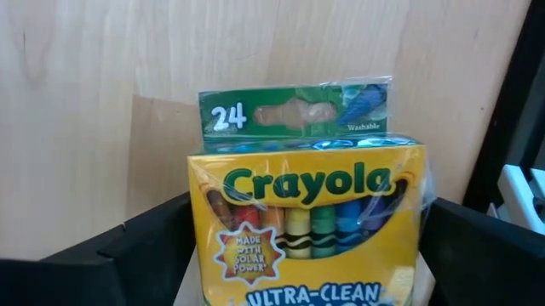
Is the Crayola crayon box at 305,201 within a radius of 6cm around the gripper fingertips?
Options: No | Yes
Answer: Yes
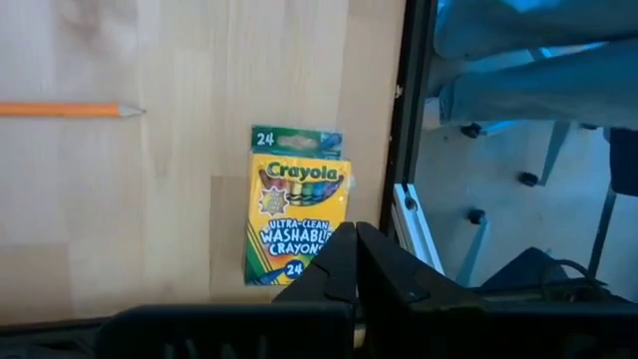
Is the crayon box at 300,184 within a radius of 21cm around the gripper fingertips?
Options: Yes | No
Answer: Yes
